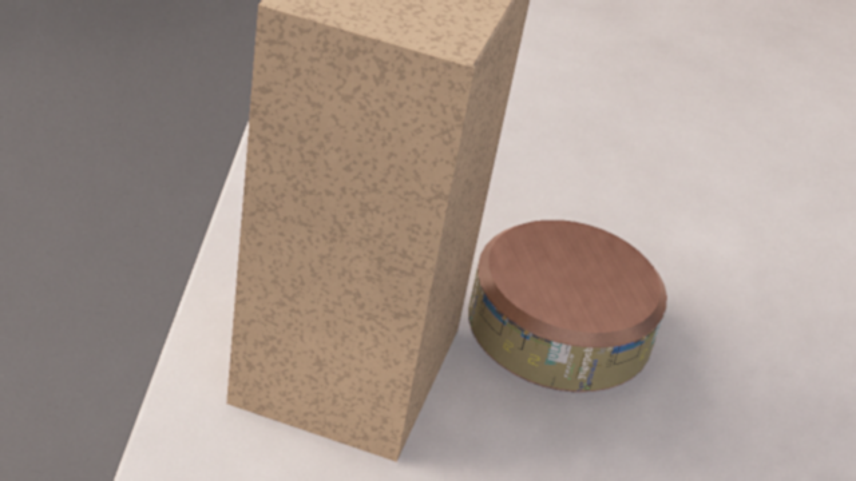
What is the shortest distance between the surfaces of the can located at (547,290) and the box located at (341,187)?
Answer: 0.2 in
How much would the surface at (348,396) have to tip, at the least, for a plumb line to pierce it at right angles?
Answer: 90°
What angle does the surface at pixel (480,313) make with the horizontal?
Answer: 90°
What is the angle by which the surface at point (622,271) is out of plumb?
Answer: 90°
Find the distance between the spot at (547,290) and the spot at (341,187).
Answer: 5.7 in
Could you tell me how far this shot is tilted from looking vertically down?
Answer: 52°
